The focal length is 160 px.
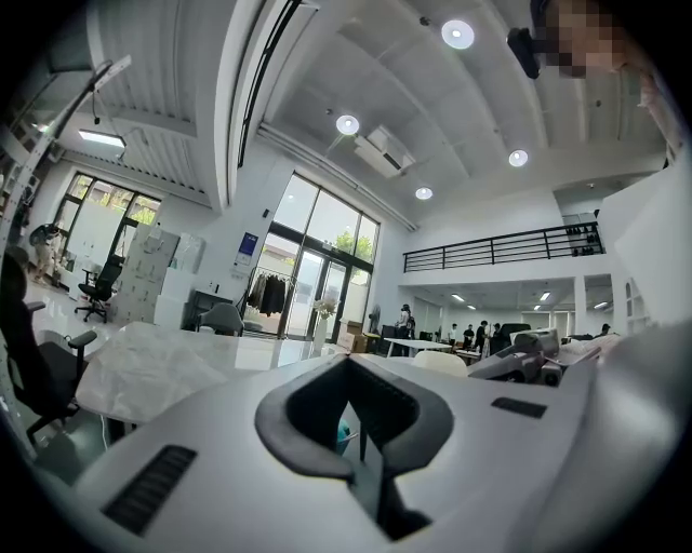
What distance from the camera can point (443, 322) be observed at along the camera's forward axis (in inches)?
275.34

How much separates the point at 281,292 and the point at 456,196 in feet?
20.90

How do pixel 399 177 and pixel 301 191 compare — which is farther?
pixel 399 177

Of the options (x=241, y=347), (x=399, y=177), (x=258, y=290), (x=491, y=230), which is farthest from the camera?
(x=399, y=177)

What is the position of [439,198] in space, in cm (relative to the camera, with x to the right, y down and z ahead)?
(359.9, -297.1, 537.2)

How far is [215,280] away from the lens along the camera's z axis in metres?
2.77

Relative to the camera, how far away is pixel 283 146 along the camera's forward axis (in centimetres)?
346.2

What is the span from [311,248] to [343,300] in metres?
1.74

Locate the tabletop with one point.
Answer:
(152,368)

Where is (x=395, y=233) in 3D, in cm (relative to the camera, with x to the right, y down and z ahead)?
(188.6, -158.7, 586.0)

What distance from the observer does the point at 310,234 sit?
171.95 inches

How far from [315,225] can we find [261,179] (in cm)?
184.4

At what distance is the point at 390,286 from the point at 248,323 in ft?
14.34

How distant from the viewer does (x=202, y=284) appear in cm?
261.0

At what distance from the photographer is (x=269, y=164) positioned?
353.4cm

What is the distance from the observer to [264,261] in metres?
3.63

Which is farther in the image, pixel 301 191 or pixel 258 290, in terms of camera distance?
pixel 301 191

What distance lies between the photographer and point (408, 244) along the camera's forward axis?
604.3 cm
